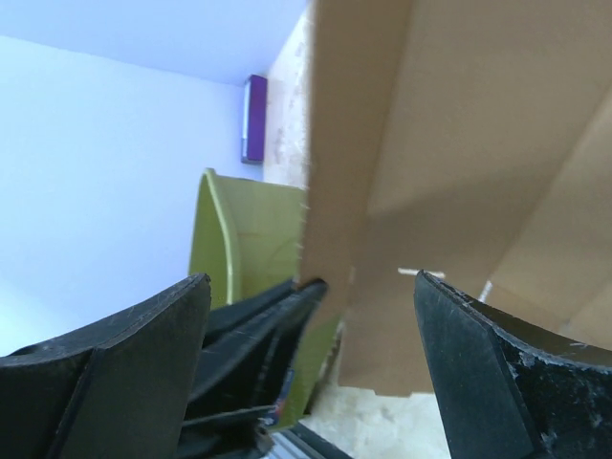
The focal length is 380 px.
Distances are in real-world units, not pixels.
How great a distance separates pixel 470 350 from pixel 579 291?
0.167m

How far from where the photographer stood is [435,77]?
0.548 feet

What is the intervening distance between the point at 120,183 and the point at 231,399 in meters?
0.670

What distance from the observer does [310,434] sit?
57.8 centimetres

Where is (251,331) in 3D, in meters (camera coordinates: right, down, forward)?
(-0.032, 0.050, 0.195)

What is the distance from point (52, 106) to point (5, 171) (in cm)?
14.8

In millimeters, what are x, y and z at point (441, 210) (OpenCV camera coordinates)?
(71, -14, 209)

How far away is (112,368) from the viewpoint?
0.078 metres

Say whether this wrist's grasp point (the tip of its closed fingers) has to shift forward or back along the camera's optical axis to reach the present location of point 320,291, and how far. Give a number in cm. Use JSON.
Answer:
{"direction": "forward", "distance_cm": 7.1}

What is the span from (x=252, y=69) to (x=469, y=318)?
0.835 m

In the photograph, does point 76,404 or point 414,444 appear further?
point 414,444

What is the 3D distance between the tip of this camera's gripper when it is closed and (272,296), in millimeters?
66

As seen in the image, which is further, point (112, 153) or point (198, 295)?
point (112, 153)

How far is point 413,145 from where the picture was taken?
0.609 ft

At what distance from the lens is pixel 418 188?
200 millimetres

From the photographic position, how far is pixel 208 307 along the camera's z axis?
148 millimetres

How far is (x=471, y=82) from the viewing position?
0.169m

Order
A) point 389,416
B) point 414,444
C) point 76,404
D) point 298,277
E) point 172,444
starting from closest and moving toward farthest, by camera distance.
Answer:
point 76,404 < point 172,444 < point 298,277 < point 414,444 < point 389,416

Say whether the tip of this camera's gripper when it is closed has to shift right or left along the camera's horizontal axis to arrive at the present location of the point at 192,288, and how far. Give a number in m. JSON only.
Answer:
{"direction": "left", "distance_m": 0.040}

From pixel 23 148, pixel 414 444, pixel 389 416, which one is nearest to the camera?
pixel 414 444

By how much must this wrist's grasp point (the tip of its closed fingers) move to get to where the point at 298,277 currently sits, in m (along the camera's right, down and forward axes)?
(-0.007, 0.006, 0.066)

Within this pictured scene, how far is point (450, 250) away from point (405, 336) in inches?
2.77

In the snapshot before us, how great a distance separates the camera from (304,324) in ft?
0.735

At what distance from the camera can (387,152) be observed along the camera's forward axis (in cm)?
18.6

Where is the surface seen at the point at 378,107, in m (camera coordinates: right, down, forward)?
(0.029, -0.057, 0.166)

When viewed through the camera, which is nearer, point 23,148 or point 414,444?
point 414,444
